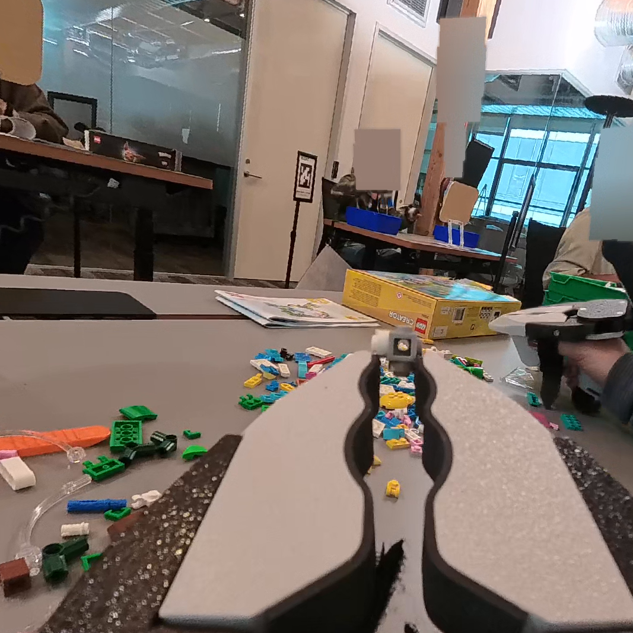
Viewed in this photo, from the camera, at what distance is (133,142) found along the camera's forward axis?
201.5 centimetres

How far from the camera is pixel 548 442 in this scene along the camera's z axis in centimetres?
8.5

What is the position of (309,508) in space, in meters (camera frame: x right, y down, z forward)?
(0.000, 0.033, 0.076)

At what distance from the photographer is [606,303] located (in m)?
0.47

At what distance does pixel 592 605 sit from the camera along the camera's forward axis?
54 mm

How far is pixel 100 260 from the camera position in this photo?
4108mm

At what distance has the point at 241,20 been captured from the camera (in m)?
4.17

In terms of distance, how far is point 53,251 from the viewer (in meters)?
4.05

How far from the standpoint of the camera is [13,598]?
0.18m

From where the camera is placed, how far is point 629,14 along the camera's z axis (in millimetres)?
4351
